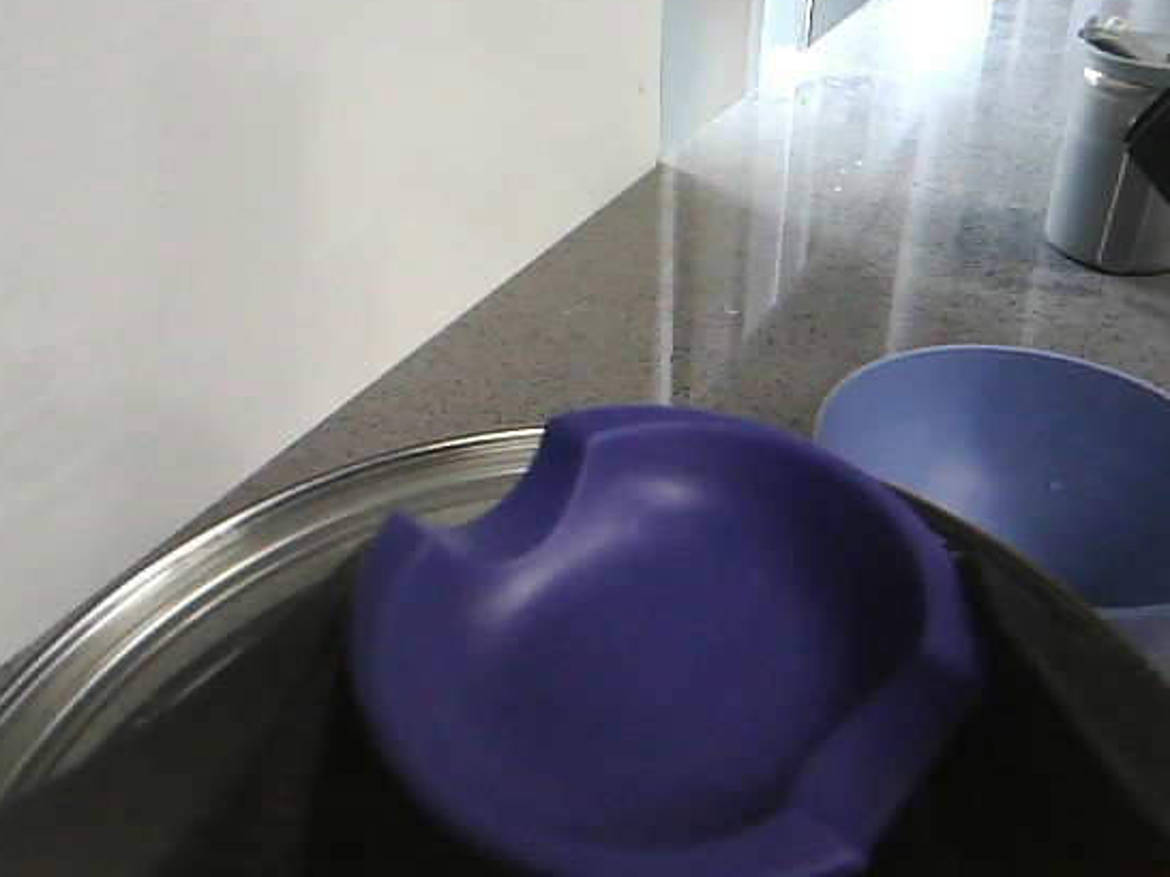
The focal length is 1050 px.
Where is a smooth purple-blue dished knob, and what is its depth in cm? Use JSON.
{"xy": [688, 661], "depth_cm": 9.9}
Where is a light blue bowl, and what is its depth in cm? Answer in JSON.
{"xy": [1085, 468], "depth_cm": 42.8}
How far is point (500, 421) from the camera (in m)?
0.48
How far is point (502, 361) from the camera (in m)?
0.52
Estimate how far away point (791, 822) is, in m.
0.08
